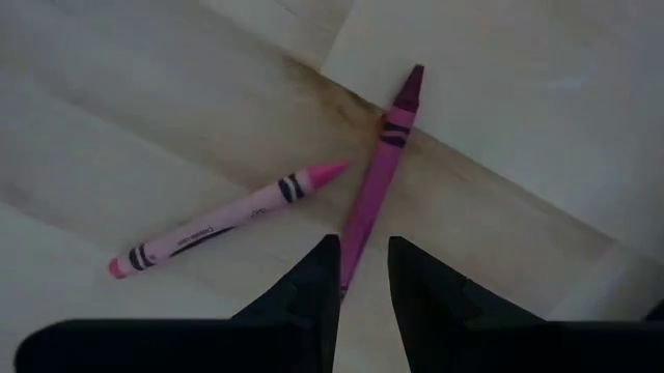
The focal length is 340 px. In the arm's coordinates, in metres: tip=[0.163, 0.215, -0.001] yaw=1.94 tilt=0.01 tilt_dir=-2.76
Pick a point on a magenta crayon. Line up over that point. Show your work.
Magenta crayon: pixel (376, 187)
Going straight down, the gripper lands at: (364, 231)
Offset right in the image: about 0.003 m
Offset up in the image: about 0.017 m
Image right, in the arm's axes = (cos(yaw), sin(yaw)) = (cos(1.94), sin(1.94)) = (-0.361, 0.933)
Image up, in the arm's axes = (-sin(yaw), cos(yaw)) = (-0.933, -0.361)
Move = offset right * image right + offset up * image up = 0.003 * (-0.361, 0.933) + 0.017 * (-0.933, -0.361) = (-0.017, -0.003) m
Goal = tip + move = (0.163, 0.215) + (-0.017, -0.003) = (0.146, 0.212) m
Distance to move = sqrt((-0.017)^2 + (-0.003)^2) = 0.017 m
Lined up already (within 0.02 m)? 0.017 < 0.02, so yes
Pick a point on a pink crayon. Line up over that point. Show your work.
Pink crayon: pixel (222, 221)
Going straight down, the gripper lands at: (364, 231)
Offset right in the image: about -0.049 m
Offset up in the image: about 0.005 m
Image right, in the arm's axes = (cos(yaw), sin(yaw)) = (cos(1.94), sin(1.94)) = (-0.361, 0.933)
Image up, in the arm's axes = (-sin(yaw), cos(yaw)) = (-0.933, -0.361)
Move = offset right * image right + offset up * image up = -0.049 * (-0.361, 0.933) + 0.005 * (-0.933, -0.361) = (0.013, -0.048) m
Goal = tip + move = (0.163, 0.215) + (0.013, -0.048) = (0.176, 0.167) m
Distance to move = sqrt(0.013^2 + (-0.048)^2) = 0.050 m
Lined up already (within 0.02 m)? 0.050 >= 0.02, so no
